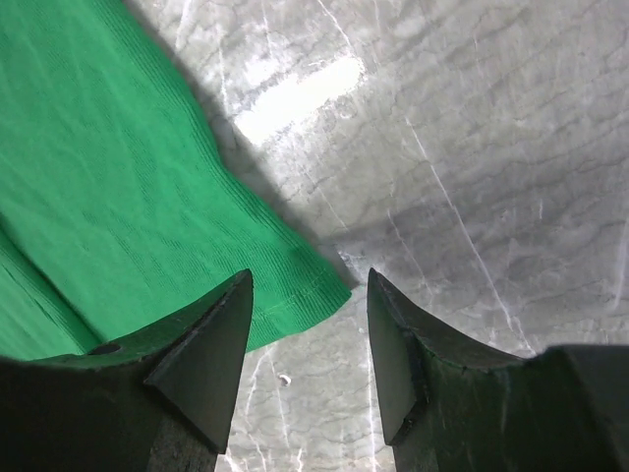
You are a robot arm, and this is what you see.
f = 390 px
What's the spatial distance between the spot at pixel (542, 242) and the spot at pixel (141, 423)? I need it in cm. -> 13.1
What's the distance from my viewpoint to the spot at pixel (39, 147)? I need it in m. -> 0.202
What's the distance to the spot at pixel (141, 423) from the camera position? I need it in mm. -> 62
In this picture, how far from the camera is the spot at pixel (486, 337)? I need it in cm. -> 15.3
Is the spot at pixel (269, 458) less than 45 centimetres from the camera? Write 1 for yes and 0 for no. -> 1
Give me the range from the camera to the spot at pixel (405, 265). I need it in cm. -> 15.5
